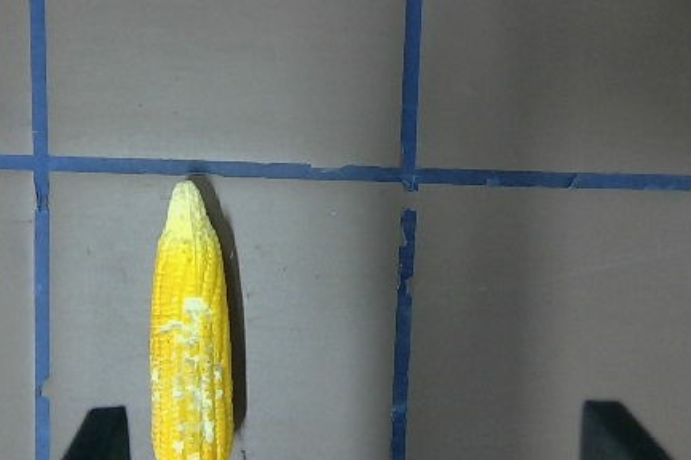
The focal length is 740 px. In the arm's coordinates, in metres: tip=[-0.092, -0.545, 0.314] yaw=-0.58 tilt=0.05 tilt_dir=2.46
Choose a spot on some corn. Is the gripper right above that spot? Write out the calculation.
Corn: at (189, 336)
Going straight down, the gripper lands at: (336, 195)
Offset right in the picture ~ -0.091 m
Offset up in the picture ~ -0.082 m
Picture right, in the arm's axes = (cos(yaw), sin(yaw)) = (cos(-0.58), sin(-0.58)) = (0.836, -0.548)
Picture up, in the arm's axes = (-sin(yaw), cos(yaw)) = (0.548, 0.836)
Move = offset right * picture right + offset up * picture up = -0.091 * (0.836, -0.548) + (-0.082) * (0.548, 0.836) = (-0.121, -0.019) m
Goal = tip + move = (-0.092, -0.545) + (-0.121, -0.019) = (-0.213, -0.564) m
Length of the move = sqrt((-0.121)**2 + (-0.019)**2) = 0.122 m
Lined up (within 0.02 m)? 0.122 >= 0.02, so no
